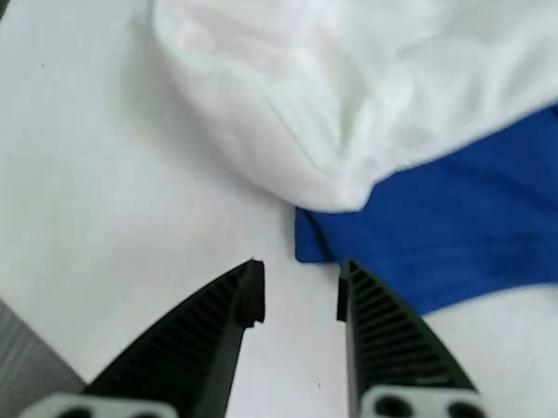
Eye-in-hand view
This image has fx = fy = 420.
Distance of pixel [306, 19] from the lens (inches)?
~7.1 in.
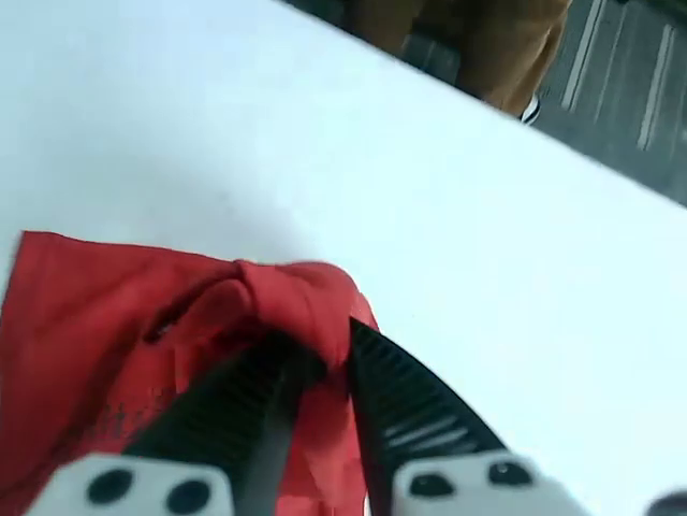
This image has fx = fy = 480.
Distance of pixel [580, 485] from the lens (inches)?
~11.5 in.
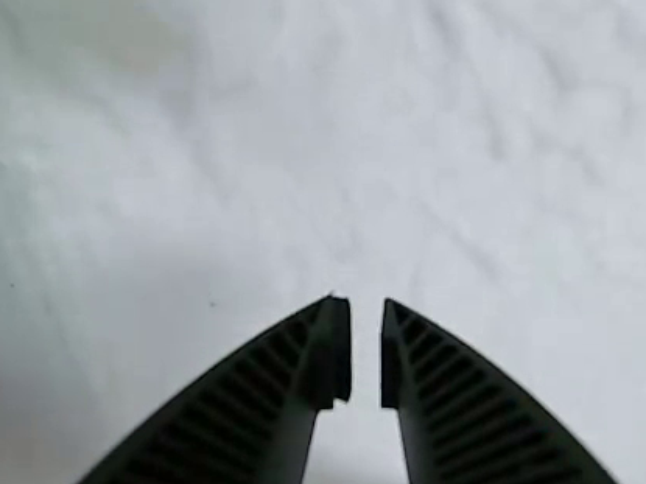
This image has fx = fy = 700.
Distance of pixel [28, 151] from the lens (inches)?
~7.0 in.
